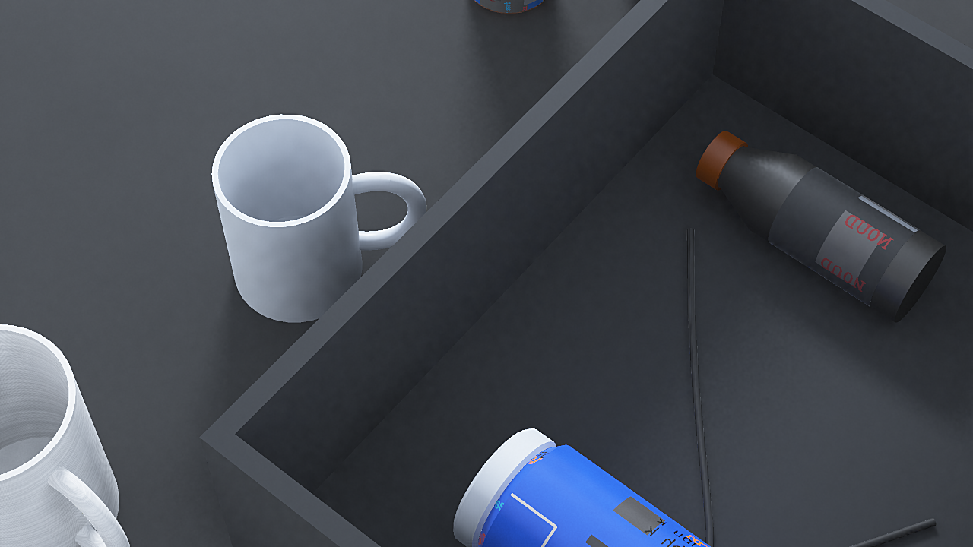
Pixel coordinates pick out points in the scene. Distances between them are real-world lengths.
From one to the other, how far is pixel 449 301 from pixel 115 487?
19.0cm

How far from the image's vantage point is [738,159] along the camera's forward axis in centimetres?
97.2

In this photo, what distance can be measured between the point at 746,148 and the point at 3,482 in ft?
1.395

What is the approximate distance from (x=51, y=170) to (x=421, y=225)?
0.275 meters

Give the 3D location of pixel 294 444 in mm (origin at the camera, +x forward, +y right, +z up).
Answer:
(857, -90, -81)

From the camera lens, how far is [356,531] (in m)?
0.771

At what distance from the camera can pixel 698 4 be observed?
0.968 m

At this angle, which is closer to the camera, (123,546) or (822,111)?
(123,546)

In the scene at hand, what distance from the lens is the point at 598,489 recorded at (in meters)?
0.832

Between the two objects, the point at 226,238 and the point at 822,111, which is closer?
the point at 226,238

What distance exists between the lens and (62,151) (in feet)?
3.381

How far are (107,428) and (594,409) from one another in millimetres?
250

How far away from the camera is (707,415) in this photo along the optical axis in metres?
0.932

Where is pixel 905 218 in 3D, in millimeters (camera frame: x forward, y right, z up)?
(996, 229, 30)

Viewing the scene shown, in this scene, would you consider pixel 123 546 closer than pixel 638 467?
Yes

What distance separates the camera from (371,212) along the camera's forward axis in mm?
1007

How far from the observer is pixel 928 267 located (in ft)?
3.068
